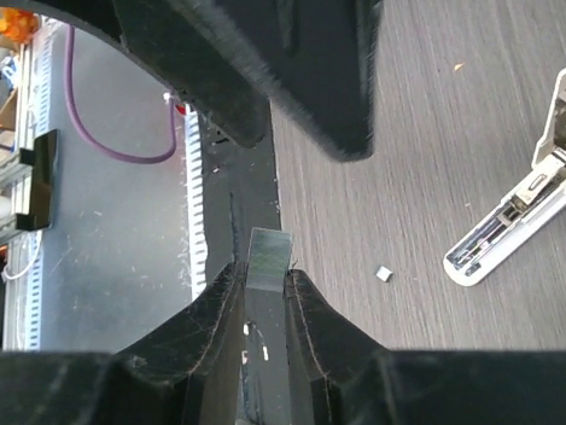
Input: Which object lies further away from the lens, the spot at (40, 324) or the spot at (156, 342)?
Output: spot at (40, 324)
Input: how far away is the spot at (63, 274) from the camera in this shot
(in cm) Digits only.
Output: 69.0
Input: Is the camera more than 70 centimeters away from the spot at (529, 114)? Return a boolean.
Output: False
Input: dist the spot at (128, 263) to the spot at (471, 332), in cm? Digits only.
Output: 42.0
Input: How far is the spot at (128, 263) from where the picture was taken, in cm? Digits only.
Output: 59.6
Input: What's the distance from my viewpoint to the spot at (471, 332), in cm? Digits only.
Output: 34.2
Input: What's the distance to the spot at (436, 85) from the camera position, in cm? Digits only.
Output: 39.1
